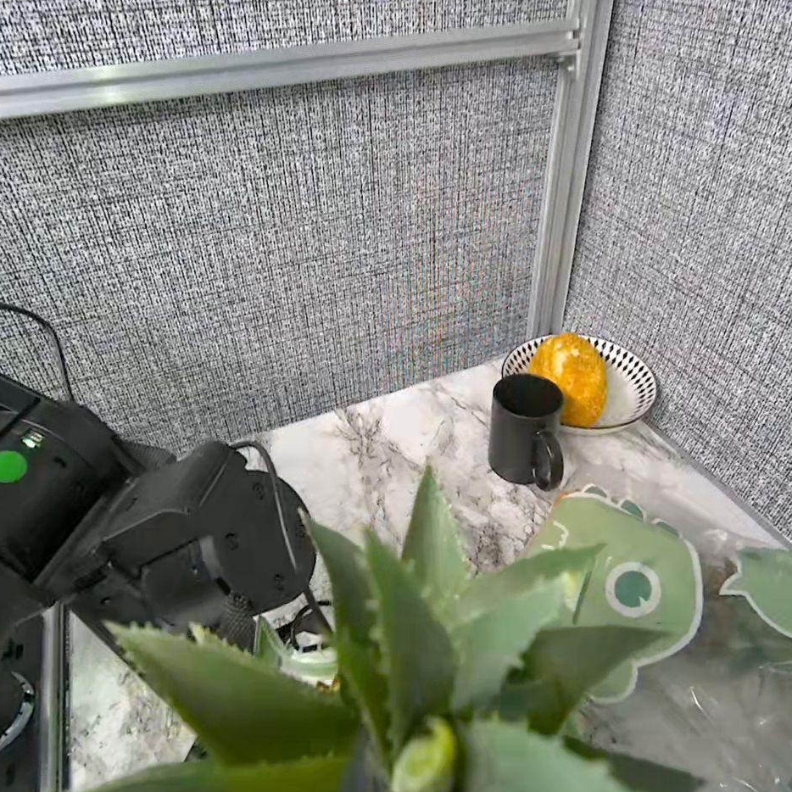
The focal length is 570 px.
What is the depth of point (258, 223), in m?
0.688
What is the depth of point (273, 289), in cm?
74.2
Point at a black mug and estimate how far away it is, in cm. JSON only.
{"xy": [527, 401], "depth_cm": 68.7}
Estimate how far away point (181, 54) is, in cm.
56.5
